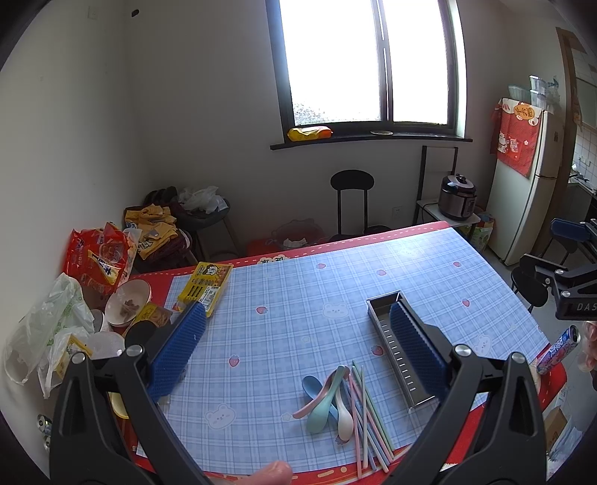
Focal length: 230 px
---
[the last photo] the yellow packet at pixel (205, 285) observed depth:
602 mm
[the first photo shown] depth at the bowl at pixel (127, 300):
592 mm
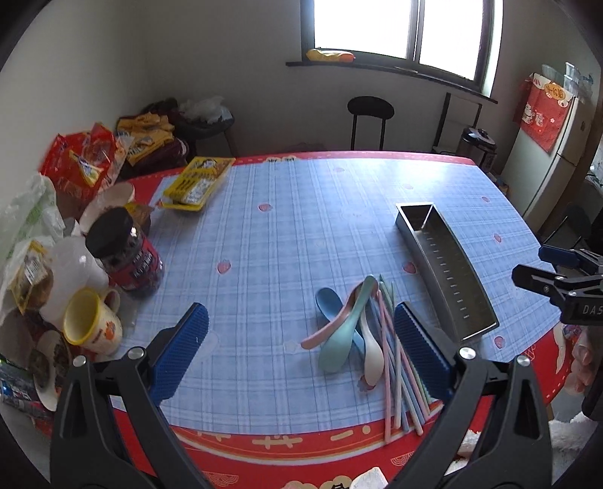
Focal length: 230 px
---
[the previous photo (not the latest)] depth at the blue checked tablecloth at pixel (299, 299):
595 mm
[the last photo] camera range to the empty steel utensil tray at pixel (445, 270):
367 mm
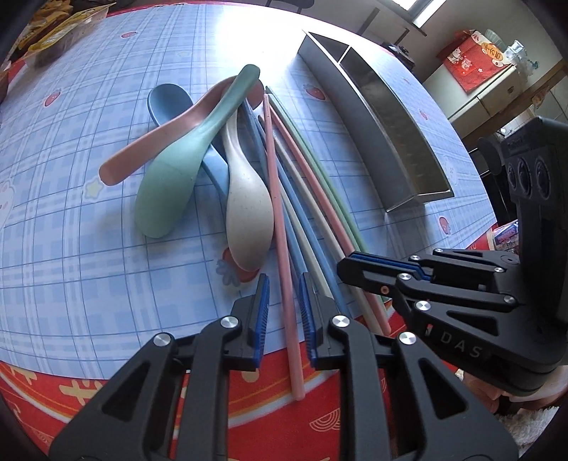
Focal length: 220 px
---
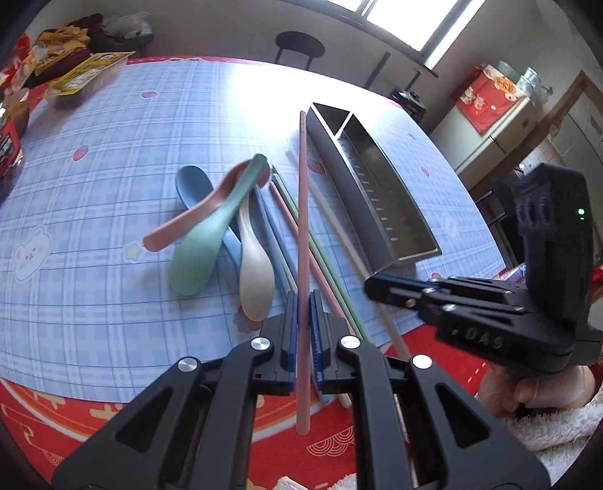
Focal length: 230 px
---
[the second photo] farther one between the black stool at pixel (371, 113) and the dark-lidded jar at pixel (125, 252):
The black stool
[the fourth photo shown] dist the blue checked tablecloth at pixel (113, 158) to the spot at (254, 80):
321 mm
